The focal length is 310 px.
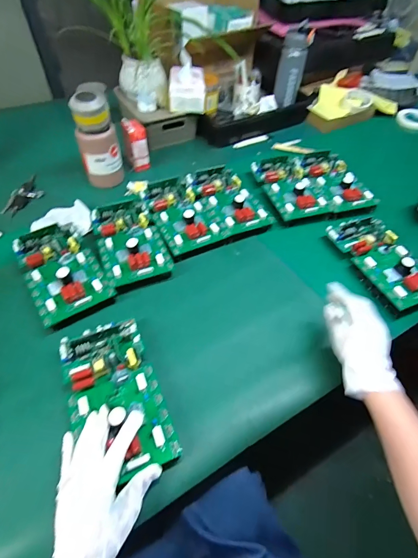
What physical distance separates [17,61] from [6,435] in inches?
79.61

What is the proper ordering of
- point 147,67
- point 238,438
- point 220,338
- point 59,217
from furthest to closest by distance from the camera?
point 147,67, point 59,217, point 220,338, point 238,438

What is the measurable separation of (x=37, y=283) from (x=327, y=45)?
1.225m

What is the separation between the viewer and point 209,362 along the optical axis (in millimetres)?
518

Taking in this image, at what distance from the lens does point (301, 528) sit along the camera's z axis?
92.6 centimetres

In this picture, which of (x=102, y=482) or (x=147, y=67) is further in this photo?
(x=147, y=67)

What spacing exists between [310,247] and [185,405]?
42.7 cm

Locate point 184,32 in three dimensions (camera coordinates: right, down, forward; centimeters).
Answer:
(-7.8, -77.6, 99.3)

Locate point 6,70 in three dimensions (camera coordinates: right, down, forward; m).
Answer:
(-1.069, -1.098, 1.658)

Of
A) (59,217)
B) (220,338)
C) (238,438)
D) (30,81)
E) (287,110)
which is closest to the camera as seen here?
(238,438)

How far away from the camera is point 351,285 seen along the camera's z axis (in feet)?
2.045

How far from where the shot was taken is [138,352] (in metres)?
0.488

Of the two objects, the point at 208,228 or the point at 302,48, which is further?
the point at 302,48

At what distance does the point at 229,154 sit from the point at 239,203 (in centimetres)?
30.5

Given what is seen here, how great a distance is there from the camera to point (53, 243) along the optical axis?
0.613m

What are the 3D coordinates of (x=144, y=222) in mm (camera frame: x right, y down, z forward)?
(-134, -117, 653)

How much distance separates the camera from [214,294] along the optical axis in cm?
59.3

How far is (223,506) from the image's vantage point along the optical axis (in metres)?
0.461

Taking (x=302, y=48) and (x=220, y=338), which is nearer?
(x=220, y=338)

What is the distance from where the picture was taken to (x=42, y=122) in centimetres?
94.0

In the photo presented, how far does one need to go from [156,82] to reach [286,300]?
718mm

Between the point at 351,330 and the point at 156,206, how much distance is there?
47.2cm

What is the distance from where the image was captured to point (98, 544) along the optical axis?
32.3 cm
